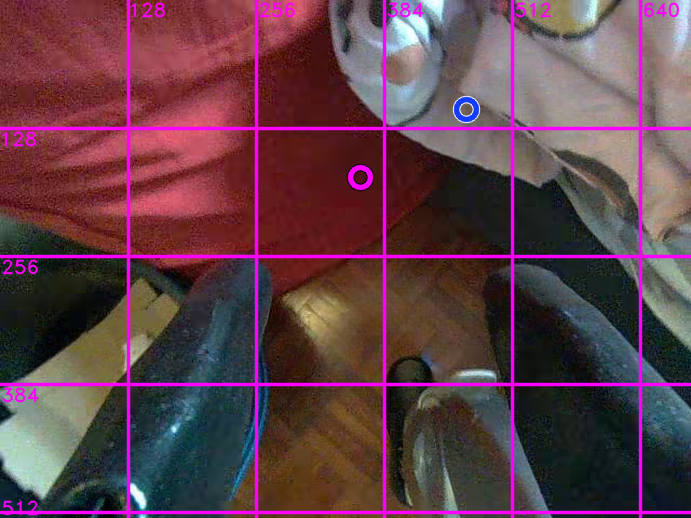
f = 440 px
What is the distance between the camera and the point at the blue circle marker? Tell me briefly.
It's about 0.243m away.
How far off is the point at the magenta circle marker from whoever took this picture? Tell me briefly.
Maybe 0.345m.
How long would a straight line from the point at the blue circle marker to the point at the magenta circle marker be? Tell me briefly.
Roughly 0.119m in a straight line.
